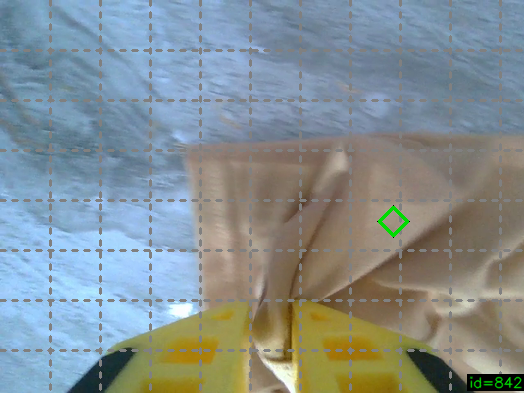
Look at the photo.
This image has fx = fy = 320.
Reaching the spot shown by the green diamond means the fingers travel 4.3 cm to the right, 1.6 cm up and 2.9 cm forward.
